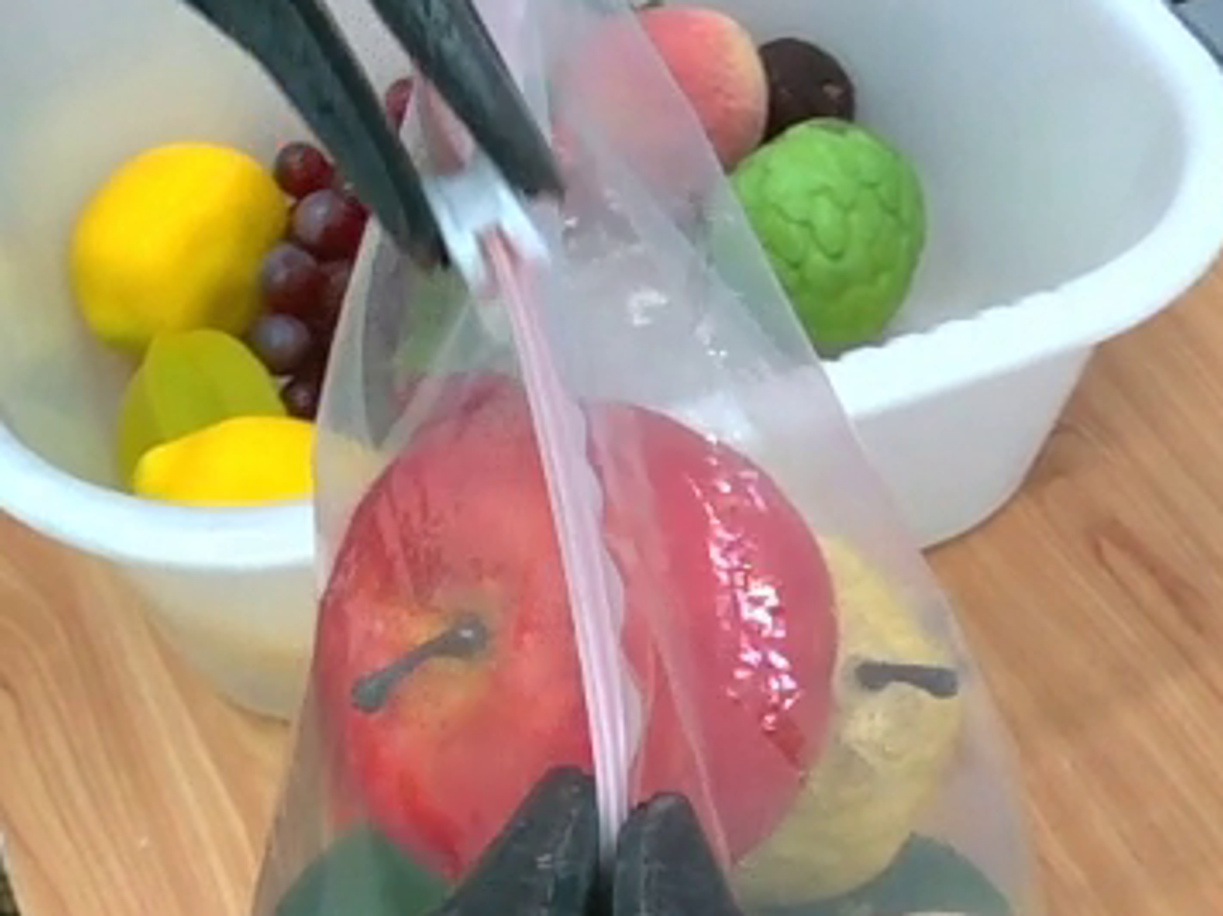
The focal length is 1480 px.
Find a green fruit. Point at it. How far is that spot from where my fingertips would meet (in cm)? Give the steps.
Where the fingertips would meet: at (614, 815), depth ~ 14.9 cm
Green fruit: at (825, 187), depth ~ 47.5 cm
Ahead = object depth - fingertip depth = 47.5 - 14.9 = 32.6 cm
Right of the fingertips ~ 5.5 cm
Down from the fingertips ~ -16.2 cm
Total distance = sqrt(ahead**2 + right**2 + down**2) = sqrt(32.6**2 + 5.5**2 + (-16.2)**2) = 36.8 cm
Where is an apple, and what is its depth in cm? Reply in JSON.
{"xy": [449, 704], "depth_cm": 19.8}
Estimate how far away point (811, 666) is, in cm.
20.3
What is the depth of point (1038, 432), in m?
0.451
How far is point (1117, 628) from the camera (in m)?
0.481
